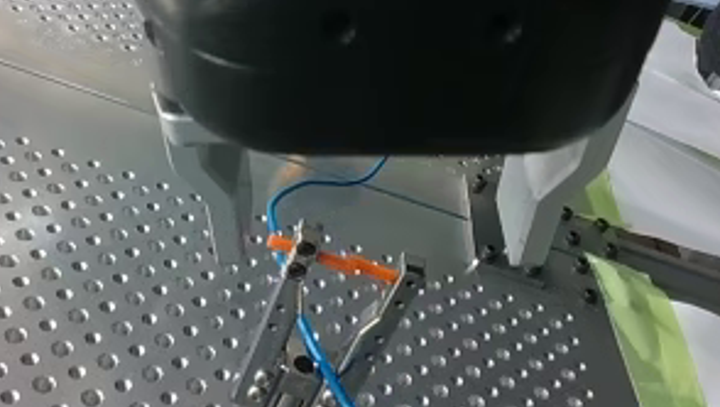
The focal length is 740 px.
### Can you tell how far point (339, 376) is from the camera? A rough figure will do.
The depth is 195 mm.

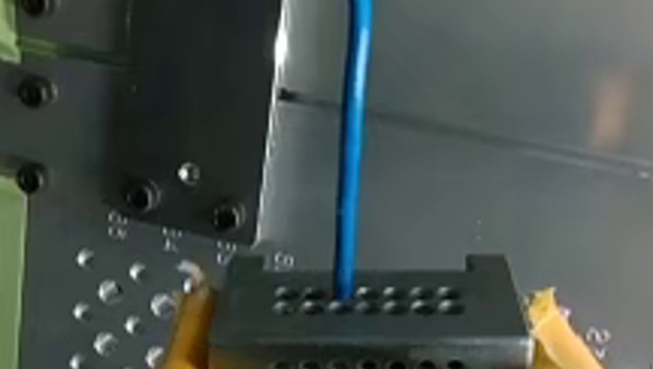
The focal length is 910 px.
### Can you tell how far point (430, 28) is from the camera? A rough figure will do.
The depth is 261 mm.

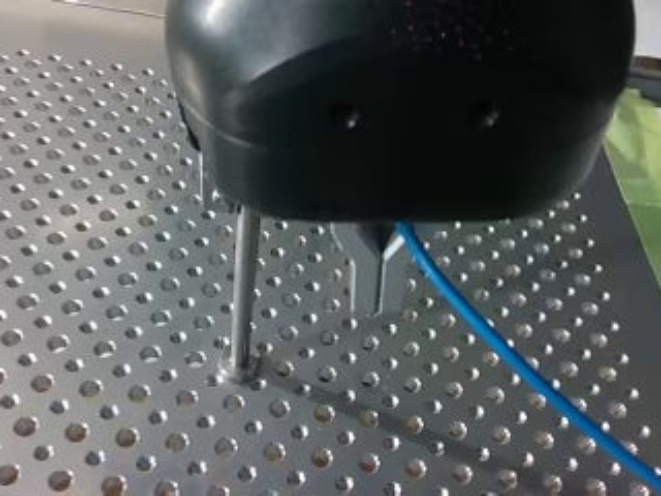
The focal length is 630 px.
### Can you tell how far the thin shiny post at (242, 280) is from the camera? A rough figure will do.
The depth is 233 mm.

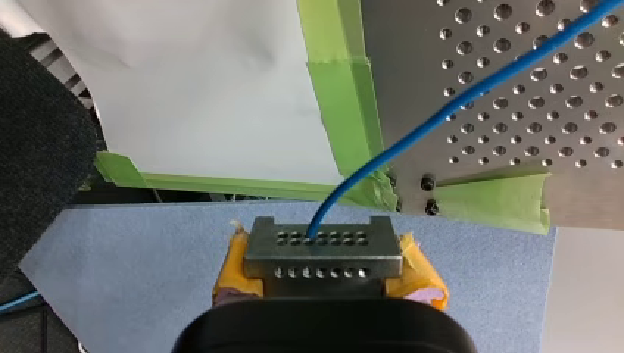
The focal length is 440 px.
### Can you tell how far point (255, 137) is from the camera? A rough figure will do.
The depth is 379 mm.

